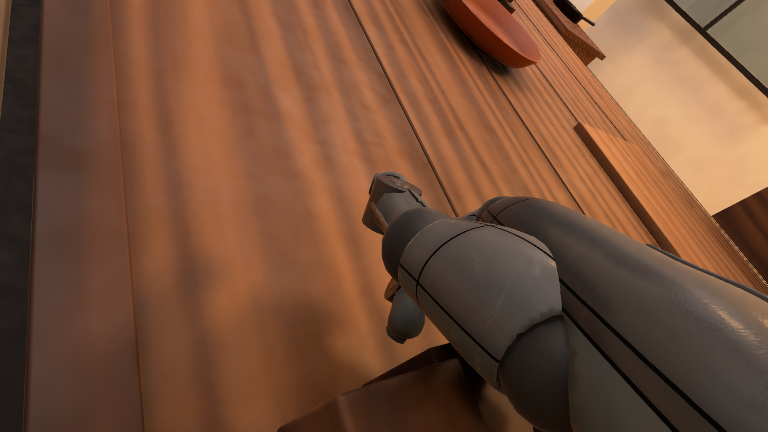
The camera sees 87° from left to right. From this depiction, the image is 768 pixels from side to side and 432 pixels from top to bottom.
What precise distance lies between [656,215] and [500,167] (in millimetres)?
420

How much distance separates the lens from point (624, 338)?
0.218ft

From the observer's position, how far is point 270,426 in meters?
0.181

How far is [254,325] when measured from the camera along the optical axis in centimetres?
20.3

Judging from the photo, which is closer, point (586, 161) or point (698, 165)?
point (586, 161)

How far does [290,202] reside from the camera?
0.263 metres

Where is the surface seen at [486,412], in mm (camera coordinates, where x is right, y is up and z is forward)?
(45, -86, 177)

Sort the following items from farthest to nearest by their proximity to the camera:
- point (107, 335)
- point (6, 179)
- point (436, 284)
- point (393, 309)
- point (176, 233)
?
1. point (6, 179)
2. point (176, 233)
3. point (393, 309)
4. point (107, 335)
5. point (436, 284)

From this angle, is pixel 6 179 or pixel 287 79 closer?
pixel 287 79

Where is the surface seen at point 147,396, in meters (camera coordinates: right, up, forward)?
(-0.094, -0.072, 0.161)

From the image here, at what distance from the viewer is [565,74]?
1092 mm

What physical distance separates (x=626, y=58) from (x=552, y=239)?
553.9 cm

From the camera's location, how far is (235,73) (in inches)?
11.96

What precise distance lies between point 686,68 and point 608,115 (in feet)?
13.522

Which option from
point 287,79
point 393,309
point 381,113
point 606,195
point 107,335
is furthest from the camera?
point 606,195

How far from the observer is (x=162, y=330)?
0.177 metres

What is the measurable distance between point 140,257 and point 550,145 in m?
0.618

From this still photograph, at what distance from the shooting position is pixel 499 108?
2.009 ft

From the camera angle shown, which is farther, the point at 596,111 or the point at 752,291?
the point at 596,111

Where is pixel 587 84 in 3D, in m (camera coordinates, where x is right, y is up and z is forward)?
(0.608, 0.393, 1.208)

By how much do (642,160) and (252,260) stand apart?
3.252ft

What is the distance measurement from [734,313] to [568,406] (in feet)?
0.104

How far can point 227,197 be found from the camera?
237 mm
